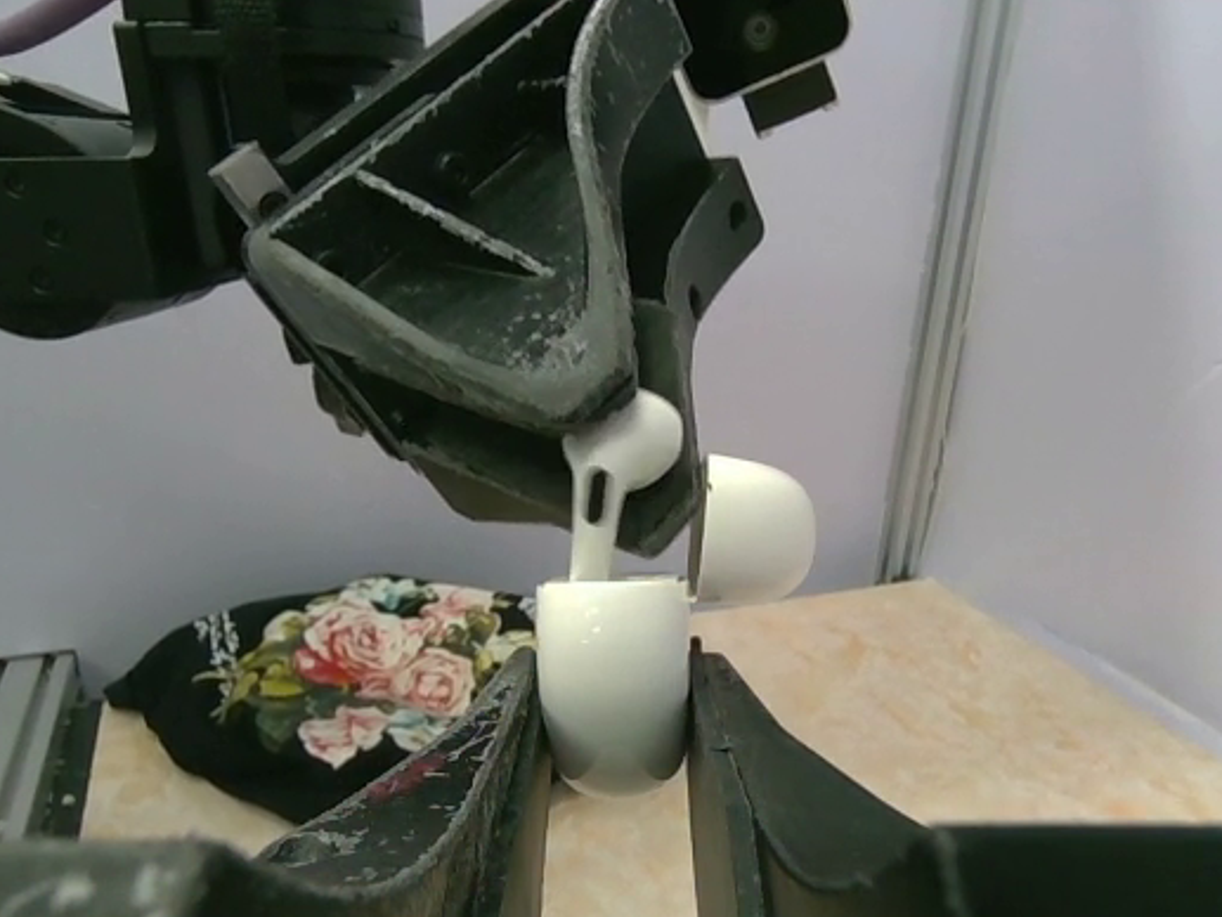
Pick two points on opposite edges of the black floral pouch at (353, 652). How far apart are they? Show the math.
Physical size ≈ 20.9 cm
Edges: (180, 767), (454, 586)
Apparent size = sqrt((454 - 180)^2 + (767 - 586)^2) = 328 px
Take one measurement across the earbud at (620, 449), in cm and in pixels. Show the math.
Physical size ≈ 2.2 cm
Edges: (572, 535), (652, 396)
Apparent size = sqrt((652 - 572)^2 + (535 - 396)^2) = 160 px
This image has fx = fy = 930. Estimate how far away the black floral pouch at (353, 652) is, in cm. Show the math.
Depth = focal length * physical size / apparent size = 930 * 20.9 / 328 = 59.3 cm
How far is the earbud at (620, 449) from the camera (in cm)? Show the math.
Depth = focal length * physical size / apparent size = 930 * 2.2 / 160 = 12.8 cm
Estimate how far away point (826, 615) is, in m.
0.81
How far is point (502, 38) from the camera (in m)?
0.19
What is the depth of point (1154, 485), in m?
0.69
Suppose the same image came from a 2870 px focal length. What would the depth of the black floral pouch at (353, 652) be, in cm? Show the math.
Depth = focal length * physical size / apparent size = 2870 * 20.9 / 328 = 182.9 cm
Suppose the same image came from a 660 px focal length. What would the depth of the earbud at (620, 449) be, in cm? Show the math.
Depth = focal length * physical size / apparent size = 660 * 2.2 / 160 = 9.1 cm
